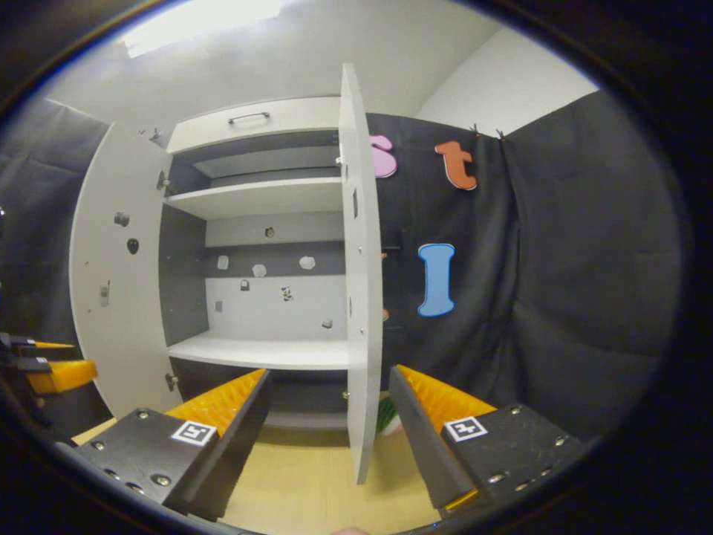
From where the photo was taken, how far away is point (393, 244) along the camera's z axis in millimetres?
869

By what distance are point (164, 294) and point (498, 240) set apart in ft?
4.012

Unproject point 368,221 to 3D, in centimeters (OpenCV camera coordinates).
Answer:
(1.3, -5.1, 22.8)

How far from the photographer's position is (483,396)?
35.71 inches

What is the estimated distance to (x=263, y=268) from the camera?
72.7 centimetres

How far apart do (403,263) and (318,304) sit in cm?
35.8

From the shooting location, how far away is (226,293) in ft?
2.322

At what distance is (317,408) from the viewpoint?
0.597 metres

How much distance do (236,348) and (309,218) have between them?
0.506 metres

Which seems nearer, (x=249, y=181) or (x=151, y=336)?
(x=151, y=336)

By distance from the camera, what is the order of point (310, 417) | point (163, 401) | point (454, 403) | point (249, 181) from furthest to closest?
point (249, 181)
point (310, 417)
point (163, 401)
point (454, 403)

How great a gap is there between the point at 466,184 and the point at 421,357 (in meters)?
0.852

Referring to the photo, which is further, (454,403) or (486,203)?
(486,203)

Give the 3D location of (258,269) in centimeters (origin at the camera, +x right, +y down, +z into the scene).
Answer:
(-31.8, 0.6, 72.4)

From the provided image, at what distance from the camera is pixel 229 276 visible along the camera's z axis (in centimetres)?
71.0

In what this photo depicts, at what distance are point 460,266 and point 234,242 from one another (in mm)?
864

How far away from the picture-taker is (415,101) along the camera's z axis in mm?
1769

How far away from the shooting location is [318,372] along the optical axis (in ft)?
2.510

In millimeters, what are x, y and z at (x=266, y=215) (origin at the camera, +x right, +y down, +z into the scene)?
(-294, -199, 728)

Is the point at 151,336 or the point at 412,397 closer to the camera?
the point at 412,397

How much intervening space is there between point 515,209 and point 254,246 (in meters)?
1.154

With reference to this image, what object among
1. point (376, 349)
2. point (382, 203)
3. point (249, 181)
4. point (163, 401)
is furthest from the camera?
point (382, 203)

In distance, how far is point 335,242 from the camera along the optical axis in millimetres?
751
